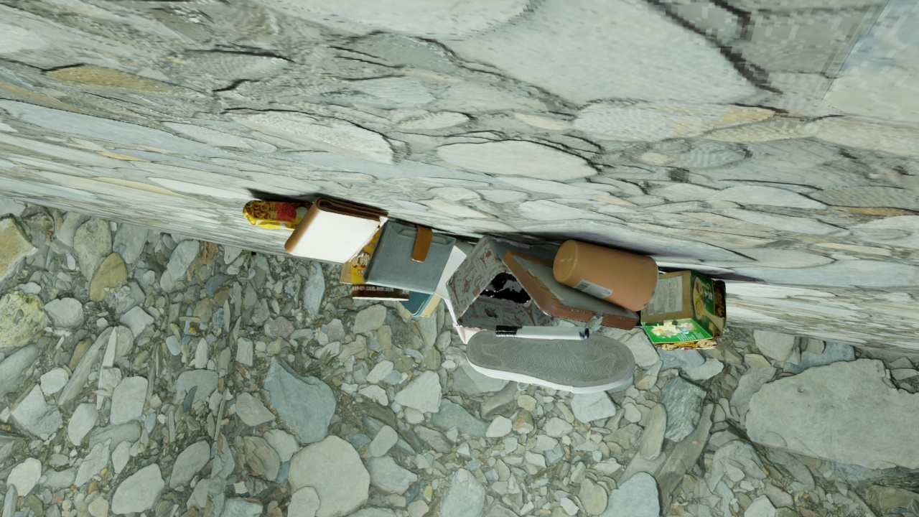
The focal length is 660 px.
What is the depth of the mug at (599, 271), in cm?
87.8
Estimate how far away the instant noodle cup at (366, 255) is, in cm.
107.4
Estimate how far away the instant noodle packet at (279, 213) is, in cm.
98.0
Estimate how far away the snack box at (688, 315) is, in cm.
102.1
